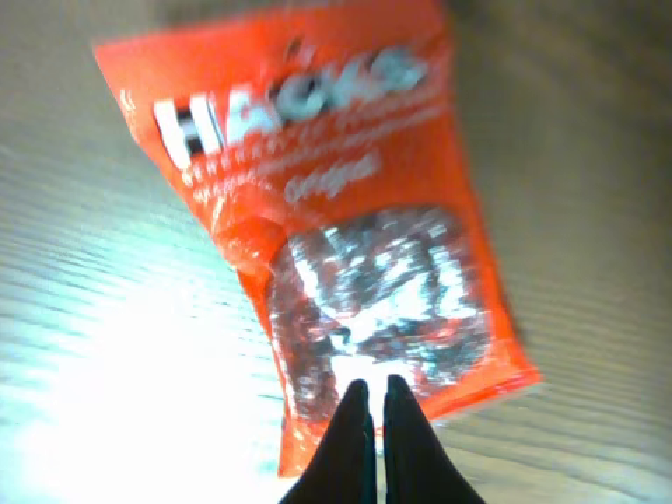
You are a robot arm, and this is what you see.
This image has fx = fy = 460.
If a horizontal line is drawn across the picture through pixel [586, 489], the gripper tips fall above it.
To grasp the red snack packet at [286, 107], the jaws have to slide left.
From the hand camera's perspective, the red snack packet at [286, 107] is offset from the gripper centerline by 5.3 centimetres up.
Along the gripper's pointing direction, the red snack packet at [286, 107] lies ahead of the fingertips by 7.4 centimetres.
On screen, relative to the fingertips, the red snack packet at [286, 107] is higher.
